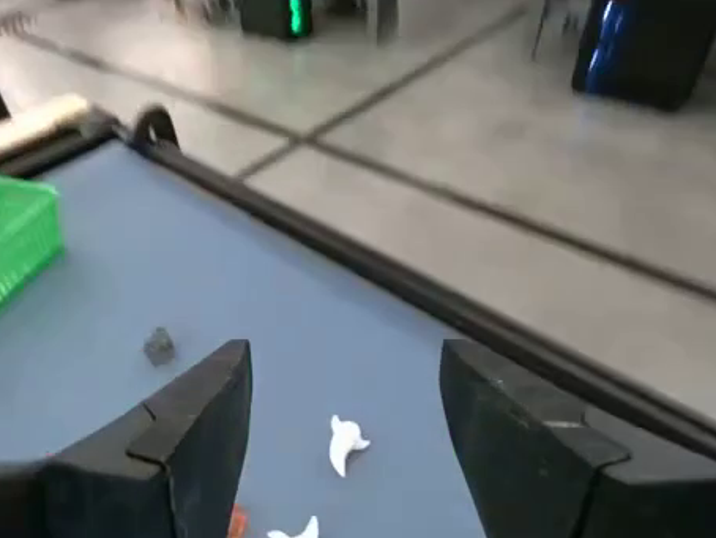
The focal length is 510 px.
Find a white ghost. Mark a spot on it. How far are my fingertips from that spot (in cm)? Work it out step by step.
Where the fingertips would meet: at (344, 370), depth ≈ 10.9 cm
White ghost: at (349, 440), depth ≈ 31.2 cm
Forward = object depth - fingertip depth = 31.2 - 10.9 = 20.3 cm
Right of the fingertips ≈ 2.3 cm
Down from the fingertips ≈ 7.8 cm
Straight-line distance = sqrt(forward^2 + right^2 + down^2) = sqrt(20.3^2 + 2.3^2 + 7.8^2) = 21.9 cm
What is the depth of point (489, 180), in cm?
181.3
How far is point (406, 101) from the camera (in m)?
2.320
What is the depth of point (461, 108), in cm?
222.6
